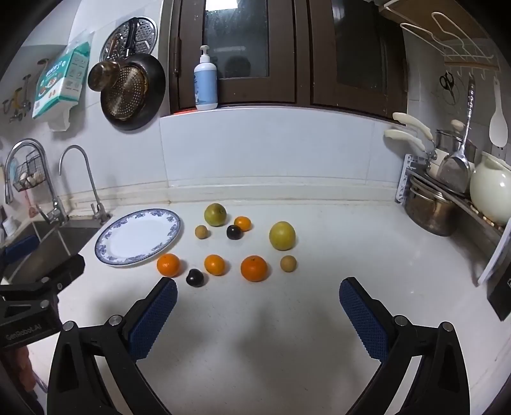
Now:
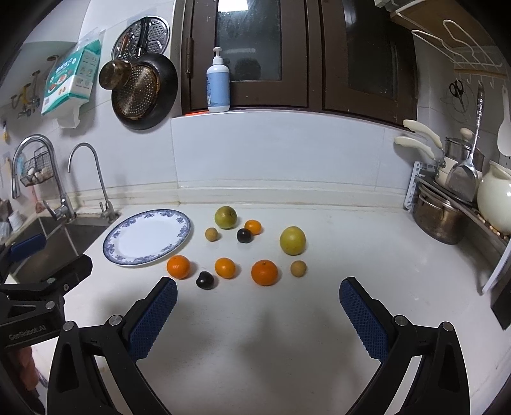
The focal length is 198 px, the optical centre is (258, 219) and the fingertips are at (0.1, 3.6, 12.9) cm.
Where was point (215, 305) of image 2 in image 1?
[206, 302]
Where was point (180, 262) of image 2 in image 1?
[170, 260]
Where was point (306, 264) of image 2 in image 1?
[296, 259]
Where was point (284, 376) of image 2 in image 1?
[280, 373]
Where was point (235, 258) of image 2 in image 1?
[224, 254]
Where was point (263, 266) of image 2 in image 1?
[252, 261]
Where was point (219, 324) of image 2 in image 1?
[212, 321]
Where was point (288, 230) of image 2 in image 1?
[277, 225]
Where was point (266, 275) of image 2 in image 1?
[256, 271]
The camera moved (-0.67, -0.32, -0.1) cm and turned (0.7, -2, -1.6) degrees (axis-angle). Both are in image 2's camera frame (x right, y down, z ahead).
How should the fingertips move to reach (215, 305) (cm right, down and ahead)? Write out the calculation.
In image 1: (206, 302)
Lens distortion: small
Corrected for the turn = (206, 302) rotated by (-0.7, 2, 1.6) degrees = (211, 303)
Parallax in x = 211 - 215 = -4 px, too small to triangulate
Depth by eye: about 25.8 cm
Right of the camera: about -6.1 cm
Down from the camera: about 12.1 cm
Offset = (right, down, depth) - fingertips = (-6.1, 12.1, 25.8) - (0.1, 3.6, 12.9) = (-6.2, 8.5, 12.9) cm
Is that point where the fingertips would close? no
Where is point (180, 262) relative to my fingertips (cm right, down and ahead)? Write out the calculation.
In image 1: (170, 260)
Lens distortion: small
Corrected for the turn = (170, 260) rotated by (-0.7, 2, 1.6) degrees = (177, 260)
Parallax in x = 177 - 180 = -3 px, too small to triangulate
Depth by eye: about 28.9 cm
Right of the camera: about -12.2 cm
Down from the camera: about 6.7 cm
Offset = (right, down, depth) - fingertips = (-12.2, 6.7, 28.9) - (0.1, 3.6, 12.9) = (-12.3, 3.1, 16.0) cm
Is that point where the fingertips would close? no
